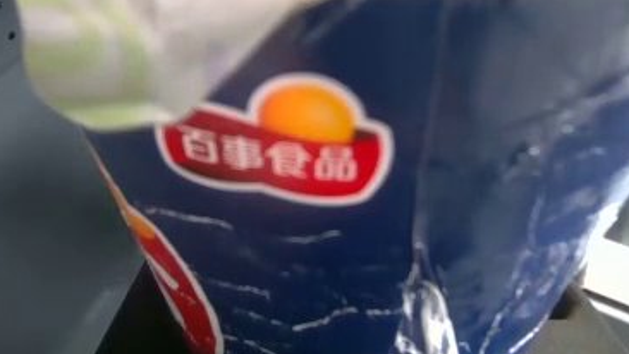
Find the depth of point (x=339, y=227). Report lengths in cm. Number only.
4.4

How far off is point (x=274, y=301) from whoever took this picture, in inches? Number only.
2.0

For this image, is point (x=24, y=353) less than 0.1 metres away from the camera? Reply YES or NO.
NO

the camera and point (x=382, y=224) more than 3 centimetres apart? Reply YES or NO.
YES

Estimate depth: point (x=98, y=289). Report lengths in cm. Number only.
28.5

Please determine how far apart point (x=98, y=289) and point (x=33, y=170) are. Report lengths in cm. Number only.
8.8

